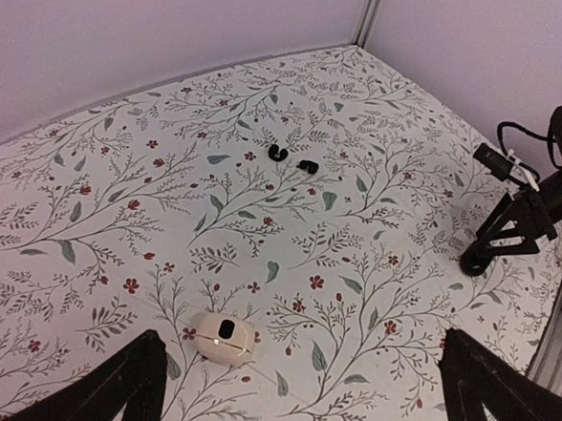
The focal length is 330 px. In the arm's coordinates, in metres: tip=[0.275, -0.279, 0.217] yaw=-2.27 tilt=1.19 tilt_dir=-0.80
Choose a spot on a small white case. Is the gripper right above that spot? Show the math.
Small white case: pixel (222, 336)
Going straight down, the gripper lands at: (249, 400)
Error right in the image ≈ -0.029 m
Error up in the image ≈ 0.054 m
Image right, in the arm's axes = (cos(yaw), sin(yaw)) = (cos(-2.27), sin(-2.27)) = (-0.644, -0.765)
Image up, in the arm's axes = (-sin(yaw), cos(yaw)) = (0.765, -0.644)
Move = error right · image right + error up · image up = -0.029 · (-0.644, -0.765) + 0.054 · (0.765, -0.644) = (0.060, -0.013) m
Target = tip + move = (0.275, -0.279) + (0.060, -0.013) = (0.335, -0.292) m
Length of the move = √(0.060² + (-0.013)²) = 0.061 m
Lined up (within 0.02 m)? 0.061 ≥ 0.02, so no
